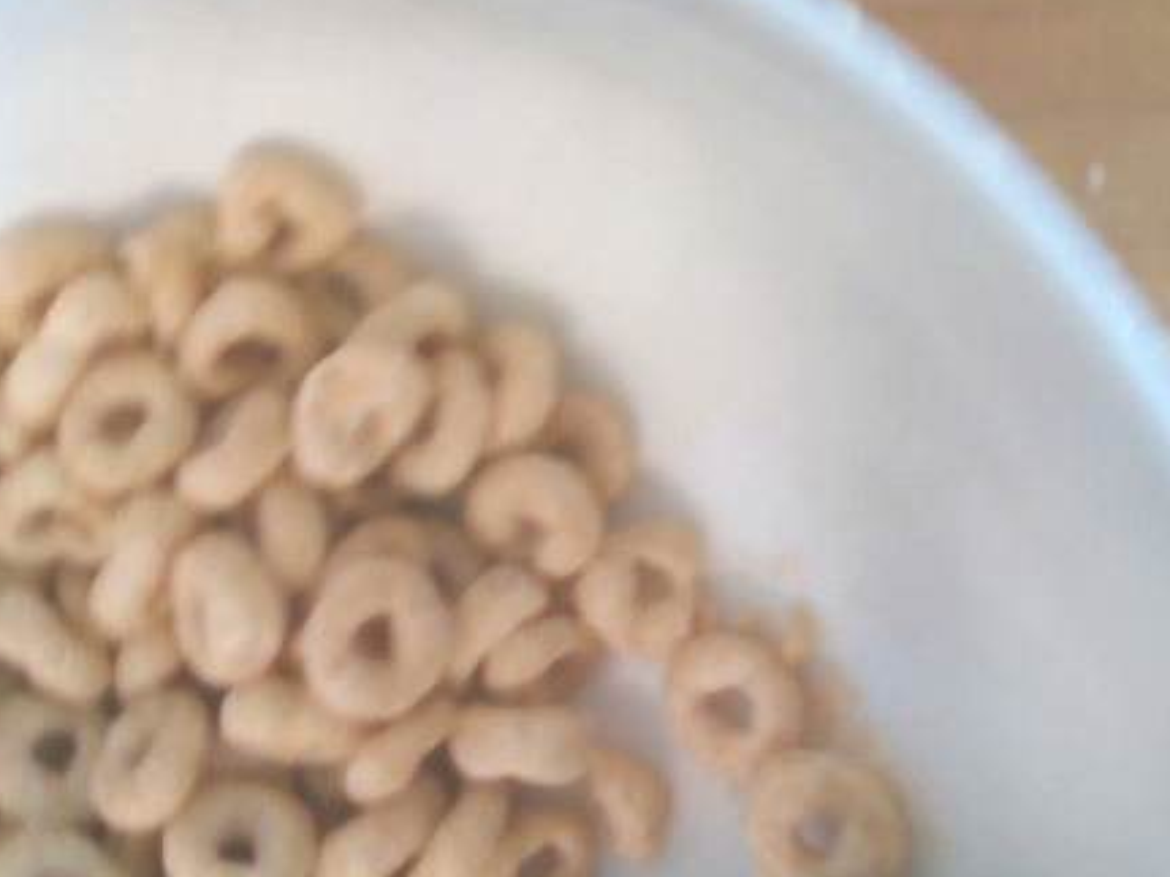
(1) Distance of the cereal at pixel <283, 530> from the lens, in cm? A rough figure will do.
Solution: The depth is 17 cm.
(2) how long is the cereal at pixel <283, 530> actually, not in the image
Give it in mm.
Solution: 10 mm end to end.
